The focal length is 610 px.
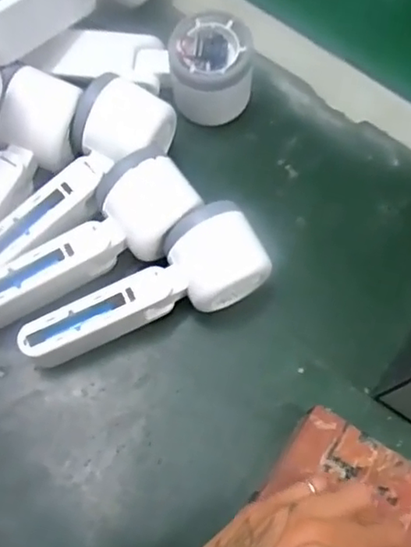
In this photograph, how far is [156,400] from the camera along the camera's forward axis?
0.405 metres

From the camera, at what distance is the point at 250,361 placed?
1.355 ft

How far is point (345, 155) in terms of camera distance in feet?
1.550

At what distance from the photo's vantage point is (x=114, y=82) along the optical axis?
0.422 meters

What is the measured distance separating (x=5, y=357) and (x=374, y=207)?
0.285 meters

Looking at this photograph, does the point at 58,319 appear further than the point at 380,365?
No

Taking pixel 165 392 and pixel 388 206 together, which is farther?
pixel 388 206

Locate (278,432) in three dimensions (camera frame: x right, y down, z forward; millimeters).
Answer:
(49, 108, 395)

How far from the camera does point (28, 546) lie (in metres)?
0.357

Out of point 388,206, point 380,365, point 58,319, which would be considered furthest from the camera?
point 388,206

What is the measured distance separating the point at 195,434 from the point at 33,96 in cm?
24.4

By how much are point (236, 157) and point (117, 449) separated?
23.4cm

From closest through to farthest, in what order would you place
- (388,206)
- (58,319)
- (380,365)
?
(58,319) < (380,365) < (388,206)

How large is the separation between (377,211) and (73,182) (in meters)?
0.218

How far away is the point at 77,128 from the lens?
16.61 inches

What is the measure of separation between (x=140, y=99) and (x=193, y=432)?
222mm

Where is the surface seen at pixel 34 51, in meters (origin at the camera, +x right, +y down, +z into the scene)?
(-0.118, -0.149, 0.447)

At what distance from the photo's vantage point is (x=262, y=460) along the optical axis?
389mm

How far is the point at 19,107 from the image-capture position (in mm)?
416

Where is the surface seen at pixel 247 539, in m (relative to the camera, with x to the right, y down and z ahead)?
(0.021, 0.134, 0.287)

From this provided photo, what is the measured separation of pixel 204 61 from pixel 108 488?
0.295m

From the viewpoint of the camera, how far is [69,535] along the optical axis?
1.184ft

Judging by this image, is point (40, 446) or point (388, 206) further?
point (388, 206)
